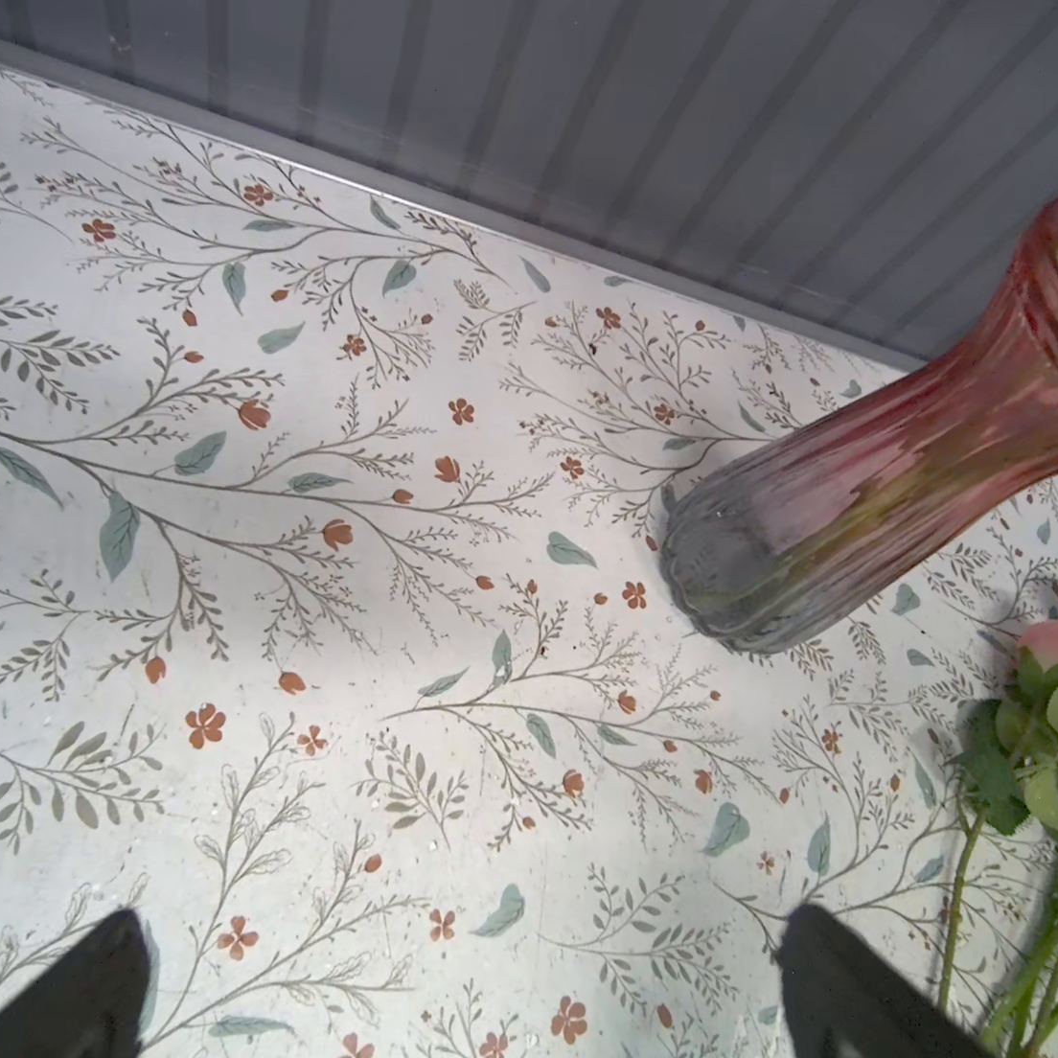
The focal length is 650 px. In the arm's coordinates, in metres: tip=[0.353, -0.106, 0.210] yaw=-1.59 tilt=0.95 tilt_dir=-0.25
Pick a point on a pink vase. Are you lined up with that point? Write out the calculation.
Pink vase: at (811, 520)
Spot straight below the gripper: (310, 924)
Gap right in the picture ≈ 0.202 m
Gap up in the picture ≈ 0.156 m
Picture right, in the arm's axes = (cos(yaw), sin(yaw)) = (cos(-1.59), sin(-1.59)) = (-0.019, -1.000)
Picture up, in the arm's axes = (-sin(yaw), cos(yaw)) = (1.000, -0.019)
Move = gap right × picture right + gap up × picture up = 0.202 × (-0.019, -1.000) + 0.156 × (1.000, -0.019) = (0.152, -0.205) m
Goal = tip + move = (0.353, -0.106) + (0.152, -0.205) = (0.505, -0.311) m
Length of the move = √(0.152² + (-0.205)²) = 0.255 m
Lined up (within 0.02 m)? 0.255 ≥ 0.02, so no
